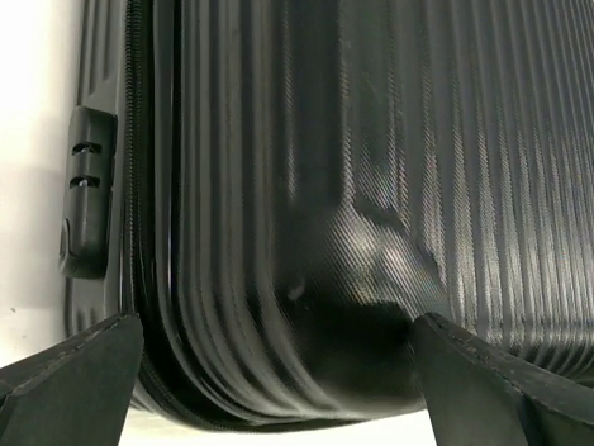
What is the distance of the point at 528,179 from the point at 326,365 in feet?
0.43

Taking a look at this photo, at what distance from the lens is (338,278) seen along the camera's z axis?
5.23 inches

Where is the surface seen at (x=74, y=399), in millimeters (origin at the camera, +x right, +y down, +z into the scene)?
(-47, 37, 101)

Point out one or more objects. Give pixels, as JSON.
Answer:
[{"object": "small black moulded fitting", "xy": [84, 190]}]

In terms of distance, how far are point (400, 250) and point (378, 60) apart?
0.06m

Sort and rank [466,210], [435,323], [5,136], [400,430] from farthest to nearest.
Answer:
1. [400,430]
2. [5,136]
3. [466,210]
4. [435,323]

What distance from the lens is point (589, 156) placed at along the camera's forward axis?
0.26 metres

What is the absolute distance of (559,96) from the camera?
252mm

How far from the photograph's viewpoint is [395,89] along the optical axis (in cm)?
16.3

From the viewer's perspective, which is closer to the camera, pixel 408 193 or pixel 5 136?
pixel 408 193

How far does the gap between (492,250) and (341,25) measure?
0.10m

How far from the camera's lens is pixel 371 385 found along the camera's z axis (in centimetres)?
14.3

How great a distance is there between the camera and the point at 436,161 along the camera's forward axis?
17.1 centimetres

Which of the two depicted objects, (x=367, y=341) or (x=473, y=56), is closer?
(x=367, y=341)

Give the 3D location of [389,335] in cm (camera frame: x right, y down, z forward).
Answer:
(2.6, 3.2, 13.9)

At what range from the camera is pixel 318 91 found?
5.76 inches

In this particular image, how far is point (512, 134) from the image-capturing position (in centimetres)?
21.1

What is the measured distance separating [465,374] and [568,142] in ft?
0.62
